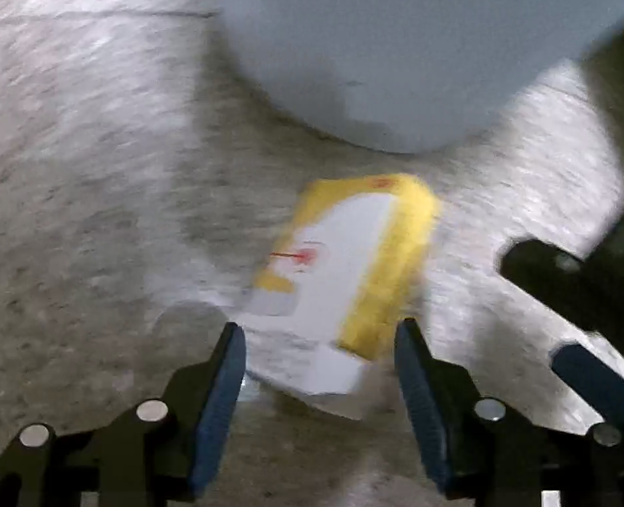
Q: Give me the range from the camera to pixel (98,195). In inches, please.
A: around 6.9 inches
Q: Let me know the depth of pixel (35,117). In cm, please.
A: around 17.2 centimetres
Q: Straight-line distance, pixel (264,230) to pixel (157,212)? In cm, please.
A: around 5.2 centimetres
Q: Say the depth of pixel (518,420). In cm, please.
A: around 7.2 centimetres
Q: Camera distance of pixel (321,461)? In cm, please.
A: around 16.2 centimetres
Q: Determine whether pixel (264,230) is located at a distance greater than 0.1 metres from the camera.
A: yep
